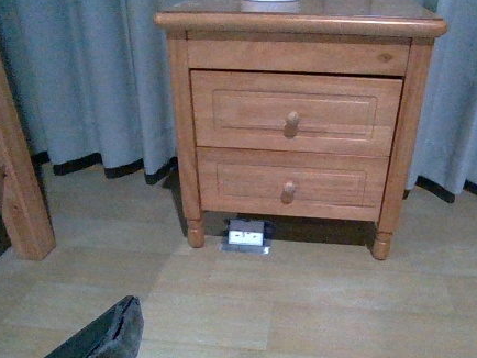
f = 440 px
In real life, the drawer at (284, 112) is about 0.364 m long.
The real width of the drawer at (284, 112) is roughly 0.138 m.
Seen from the camera, the drawer at (284, 112) lies at a depth of 0.801 m.
